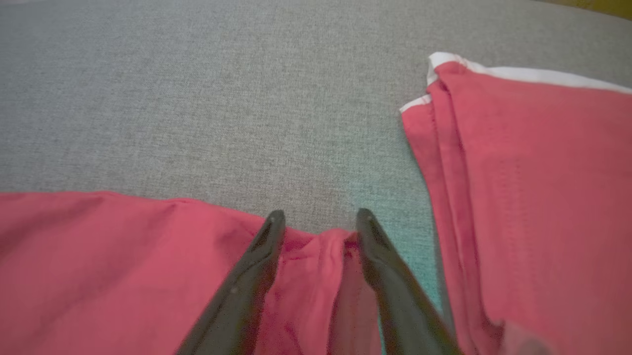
**What's the camera-distance offset of the spot at <301, 90> beyond the spot at <105, 233>? A rough figure will do.**
Around 0.03 m deeper.

**How far is the spot at <439, 252> from me, looking through this camera? A rough figure will do.**
Depth: 0.11 m.

**The spot at <112, 159> is how far from the camera? A rough figure will do.**
Roughly 0.13 m from the viewpoint.

**The spot at <144, 276> is how far from the camera? A rough figure will do.**
0.10 m, roughly.

**Could you tell me how far apart the spot at <495, 156> and the spot at <439, 252> really are? A rough figure will do.**
My estimate is 0.05 m.

**The spot at <436, 118> is how far from the camera? A rough figure will do.**
I'd say 0.12 m.

**The spot at <495, 156> — depth? A rough figure will do.**
Its depth is about 0.11 m.

**Next, the distance between the spot at <301, 90> and the spot at <144, 276>. A rough figure will do.**
roughly 0.12 m

